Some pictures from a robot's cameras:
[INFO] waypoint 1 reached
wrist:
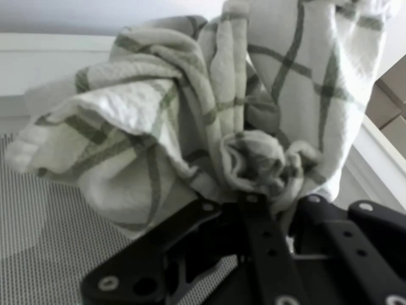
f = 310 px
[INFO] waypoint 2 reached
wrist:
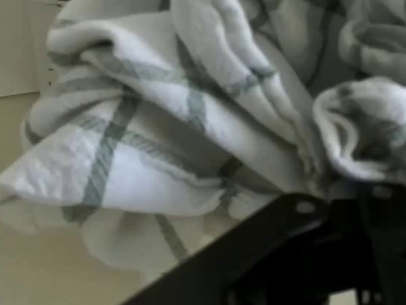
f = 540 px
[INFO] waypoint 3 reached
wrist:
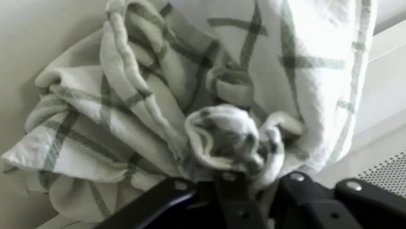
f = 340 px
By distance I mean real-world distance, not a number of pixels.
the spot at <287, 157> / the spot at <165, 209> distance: 5.6 cm.
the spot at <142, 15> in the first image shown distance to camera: 26.2 cm.
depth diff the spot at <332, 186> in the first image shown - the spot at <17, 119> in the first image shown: -6.6 cm.
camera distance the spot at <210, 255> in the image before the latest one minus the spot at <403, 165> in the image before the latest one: -2.0 cm.
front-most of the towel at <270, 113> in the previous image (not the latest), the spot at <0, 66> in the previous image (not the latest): The towel at <270, 113> in the previous image (not the latest).
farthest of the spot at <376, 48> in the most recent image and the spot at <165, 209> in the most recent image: The spot at <376, 48> in the most recent image.
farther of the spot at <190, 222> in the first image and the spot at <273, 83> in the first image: The spot at <273, 83> in the first image.
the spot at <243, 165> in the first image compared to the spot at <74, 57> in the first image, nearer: The spot at <243, 165> in the first image.
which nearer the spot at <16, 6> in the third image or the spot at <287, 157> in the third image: The spot at <287, 157> in the third image.
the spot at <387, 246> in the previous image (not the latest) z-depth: 9.6 cm.
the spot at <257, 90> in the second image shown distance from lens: 13.7 cm.
